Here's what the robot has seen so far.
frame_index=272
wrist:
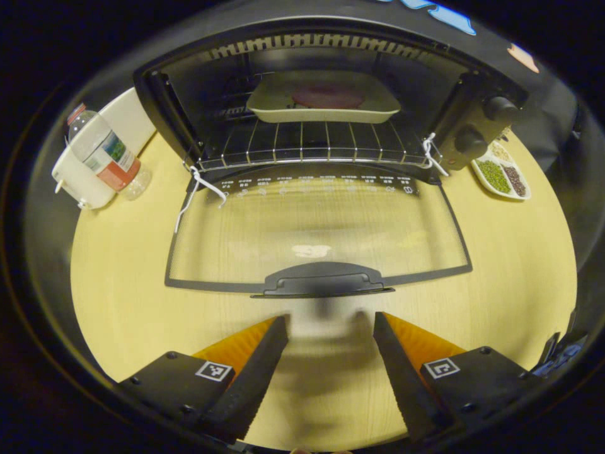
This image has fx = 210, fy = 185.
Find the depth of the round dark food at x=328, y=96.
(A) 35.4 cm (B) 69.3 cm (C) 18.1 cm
C
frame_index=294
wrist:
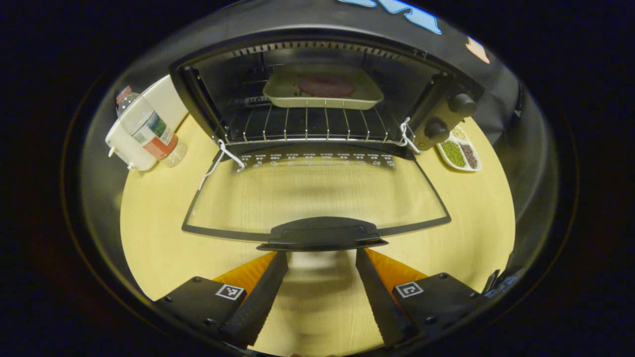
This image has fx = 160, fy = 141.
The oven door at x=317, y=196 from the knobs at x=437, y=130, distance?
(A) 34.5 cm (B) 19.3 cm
B
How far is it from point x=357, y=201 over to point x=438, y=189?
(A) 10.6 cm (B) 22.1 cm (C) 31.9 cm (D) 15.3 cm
D
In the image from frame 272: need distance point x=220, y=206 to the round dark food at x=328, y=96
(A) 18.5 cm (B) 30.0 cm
A
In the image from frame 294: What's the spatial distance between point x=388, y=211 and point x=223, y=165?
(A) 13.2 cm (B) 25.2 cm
B
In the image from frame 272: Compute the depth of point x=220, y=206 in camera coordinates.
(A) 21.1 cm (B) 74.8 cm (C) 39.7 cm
A
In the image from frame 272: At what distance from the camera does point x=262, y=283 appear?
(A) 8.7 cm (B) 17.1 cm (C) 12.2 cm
B
